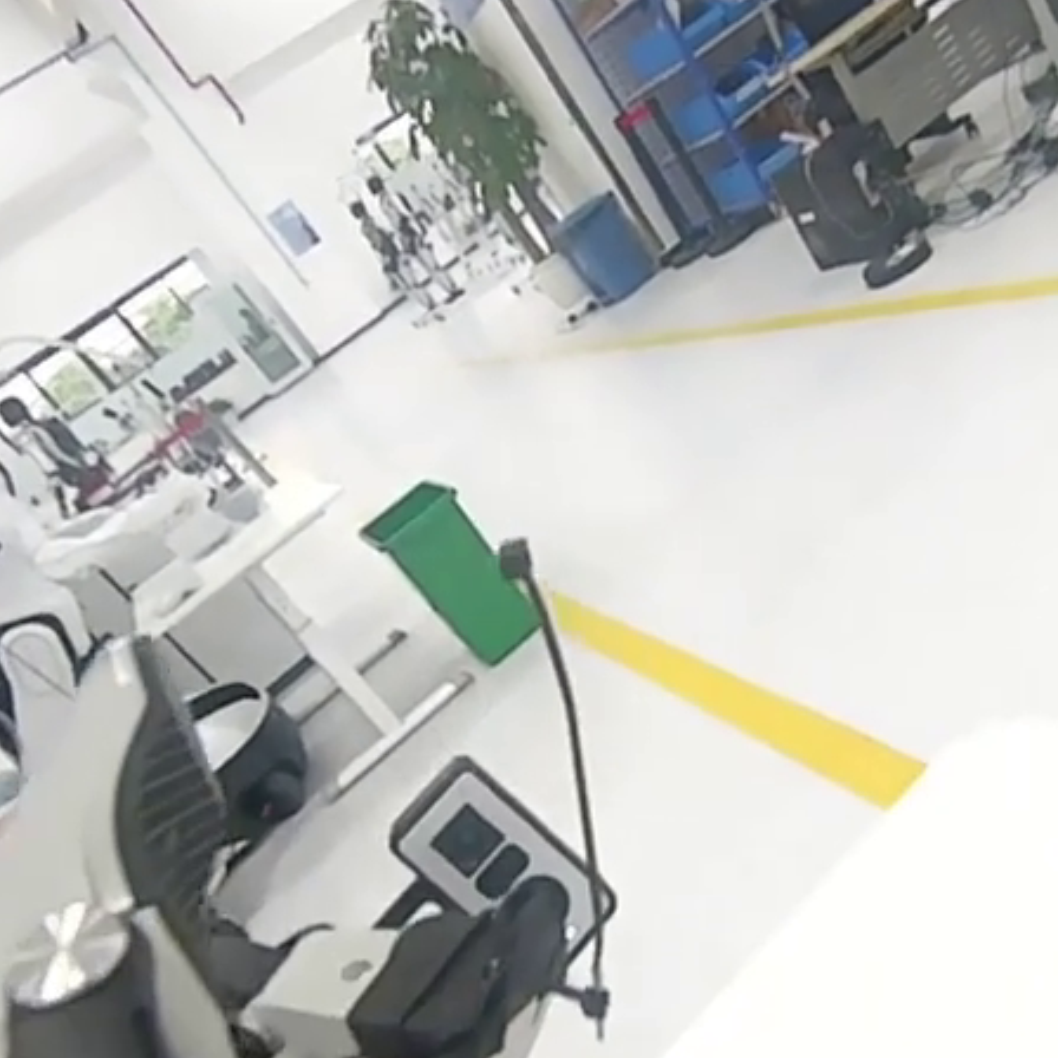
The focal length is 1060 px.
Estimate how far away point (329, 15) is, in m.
6.254
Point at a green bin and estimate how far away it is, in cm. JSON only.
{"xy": [423, 532], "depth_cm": 268.1}
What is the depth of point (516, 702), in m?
2.591
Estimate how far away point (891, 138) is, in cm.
389.6
